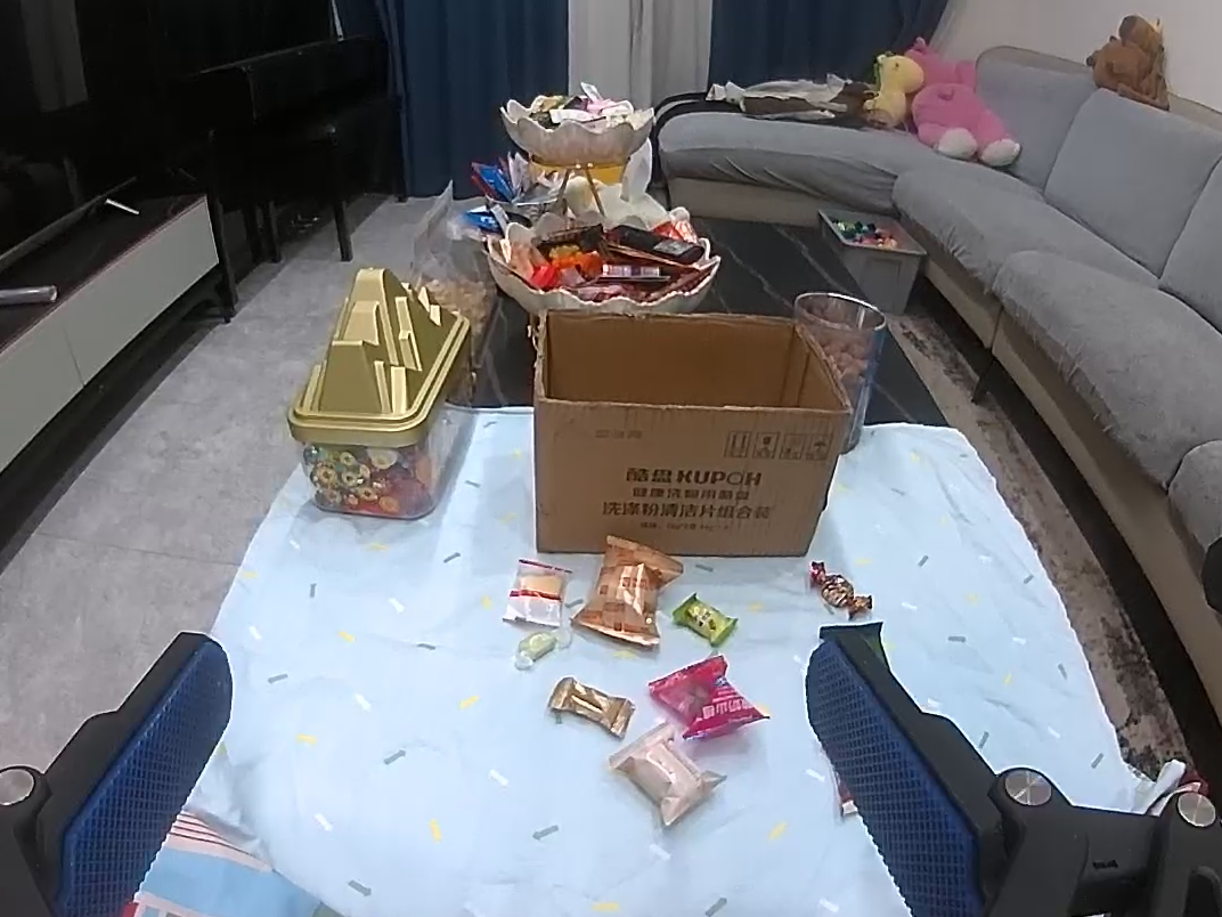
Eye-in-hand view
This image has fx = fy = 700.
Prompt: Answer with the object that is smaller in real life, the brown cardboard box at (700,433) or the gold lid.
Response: The gold lid

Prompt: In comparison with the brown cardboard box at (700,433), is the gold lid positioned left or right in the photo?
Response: Left

